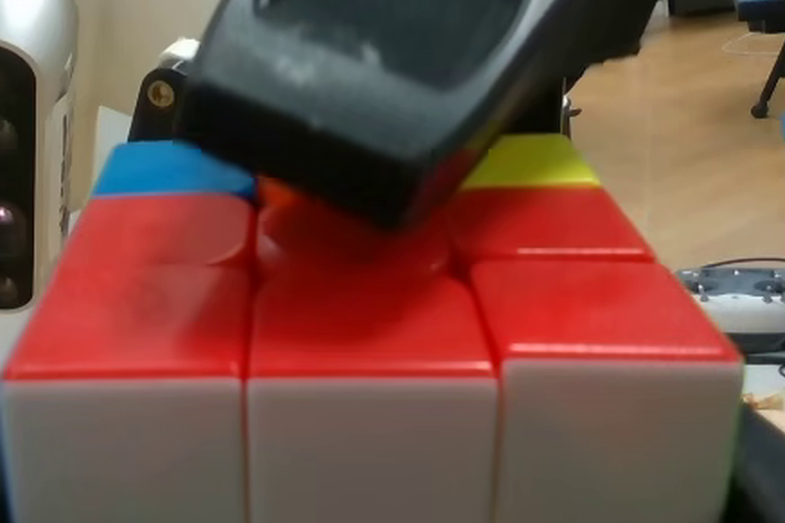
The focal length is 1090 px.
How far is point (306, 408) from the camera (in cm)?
7.7
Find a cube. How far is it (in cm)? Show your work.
Pixel: (622, 376)
Edge pixels: (502, 415), (737, 415)
Size in the image = 737 − 502 = 235 px
Real size ≈ 1.7 cm
Distance from the camera = focal length × real size / size in the image = 1090 × 1.7 / 235 = 7.9 cm
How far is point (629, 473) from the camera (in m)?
0.081
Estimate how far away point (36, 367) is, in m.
0.078
